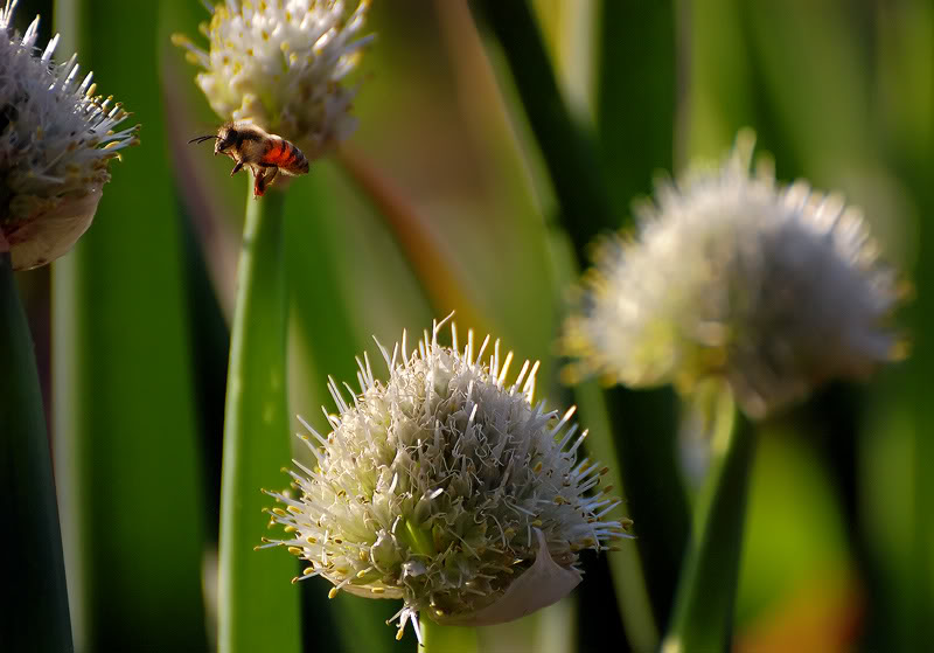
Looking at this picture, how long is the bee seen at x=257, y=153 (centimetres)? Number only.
1.5

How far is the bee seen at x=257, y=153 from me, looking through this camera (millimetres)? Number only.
203

